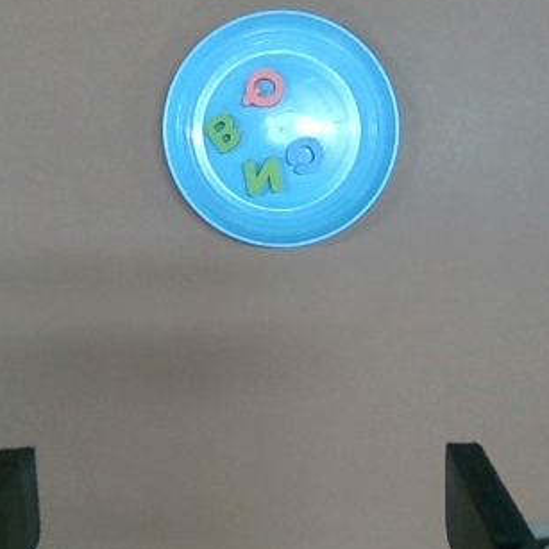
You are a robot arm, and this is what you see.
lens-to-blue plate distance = 594 millimeters
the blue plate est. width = 199 millimeters
